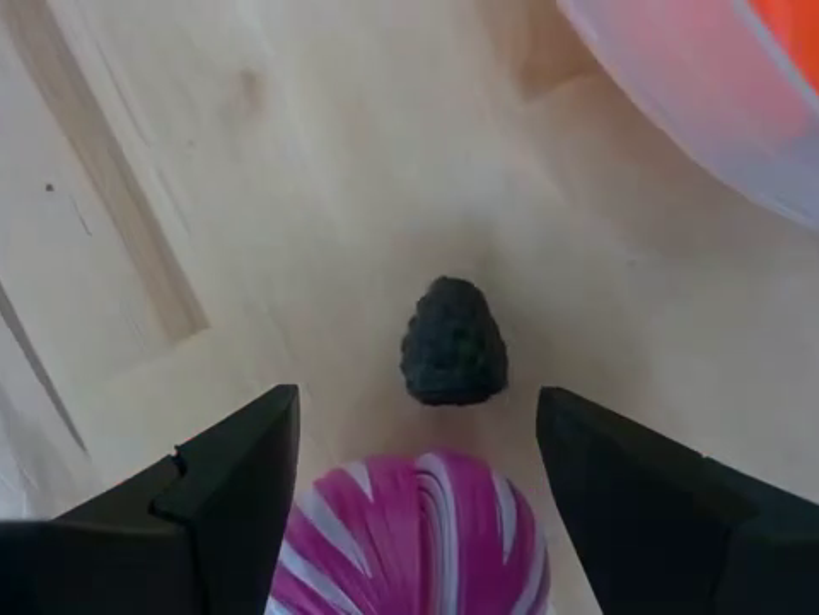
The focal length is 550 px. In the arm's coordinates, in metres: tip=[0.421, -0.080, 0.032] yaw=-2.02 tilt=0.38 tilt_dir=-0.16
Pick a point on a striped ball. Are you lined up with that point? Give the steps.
Striped ball: pixel (412, 540)
Spot straight below the gripper: (421, 404)
Offset right in the image ≈ -0.002 m
Offset up in the image ≈ -0.022 m
Image right, in the arm's axes = (cos(yaw), sin(yaw)) = (cos(-2.02), sin(-2.02)) = (-0.434, -0.901)
Image up, in the arm's axes = (-sin(yaw), cos(yaw)) = (0.901, -0.434)
Move = offset right · image right + offset up · image up = -0.002 · (-0.434, -0.901) + (-0.022) · (0.901, -0.434) = (-0.019, 0.011) m
New position = tip + move = (0.421, -0.080) + (-0.019, 0.011) = (0.402, -0.069) m
Distance to move = √((-0.019)² + 0.011²) = 0.022 m
Lined up (within 0.02 m)? 0.022 ≥ 0.02, so no
